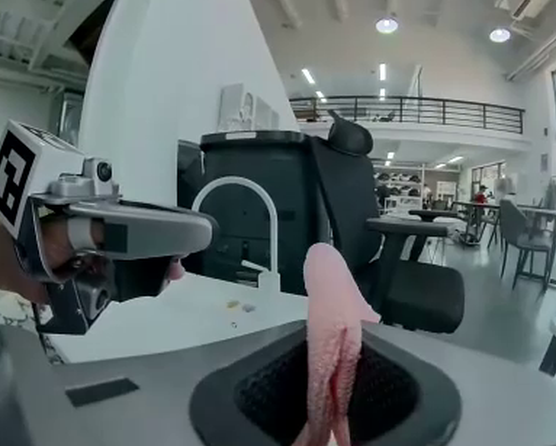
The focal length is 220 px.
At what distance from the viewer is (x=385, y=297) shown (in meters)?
0.58

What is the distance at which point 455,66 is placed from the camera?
3.78 metres

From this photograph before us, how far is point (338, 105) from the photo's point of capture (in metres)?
5.50

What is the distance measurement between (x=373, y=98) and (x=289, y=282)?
20.324 feet

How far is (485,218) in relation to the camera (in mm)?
2601

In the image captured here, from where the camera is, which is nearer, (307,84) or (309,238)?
(309,238)

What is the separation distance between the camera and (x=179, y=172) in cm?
115.9

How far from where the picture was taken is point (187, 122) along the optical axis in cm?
178.3

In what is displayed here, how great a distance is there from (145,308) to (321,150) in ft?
2.55

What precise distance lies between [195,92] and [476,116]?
21.287 feet

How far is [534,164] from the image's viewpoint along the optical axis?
294.8 cm

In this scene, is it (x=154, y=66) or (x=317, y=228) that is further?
(x=317, y=228)

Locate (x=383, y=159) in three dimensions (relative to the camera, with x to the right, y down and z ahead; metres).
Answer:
(3.158, -1.967, 5.951)

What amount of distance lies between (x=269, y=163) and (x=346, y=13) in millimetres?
6707

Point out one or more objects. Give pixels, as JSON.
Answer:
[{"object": "towel", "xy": [334, 331]}]

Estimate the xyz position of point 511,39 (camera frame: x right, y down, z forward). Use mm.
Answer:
(5833, -5017, 2558)

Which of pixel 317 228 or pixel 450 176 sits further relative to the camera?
pixel 450 176

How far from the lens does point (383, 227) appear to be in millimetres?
528
